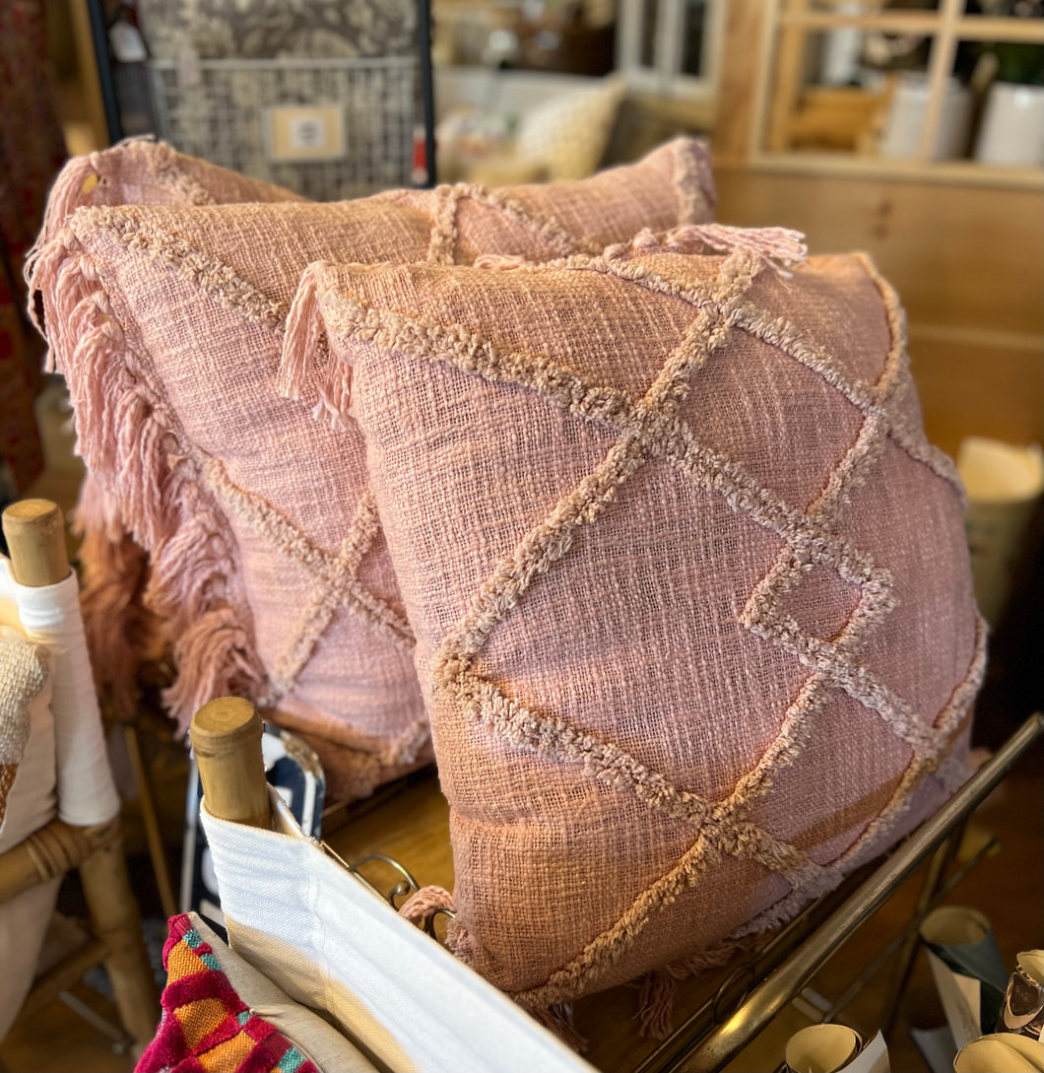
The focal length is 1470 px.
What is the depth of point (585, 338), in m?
1.315
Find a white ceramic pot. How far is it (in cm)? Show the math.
Pixel: (915, 118)
Endpoints: (885, 123), (970, 113)
Size in pixels = sqrt((970 - 885)^2 + (123 - 113)^2) = 86 px
Physical size: about 14.0 cm
Distance = focal length * physical size / size in pixels = 1470 * 14.0 / 86 = 239.3 cm
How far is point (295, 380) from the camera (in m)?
1.355
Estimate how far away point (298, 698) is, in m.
1.561
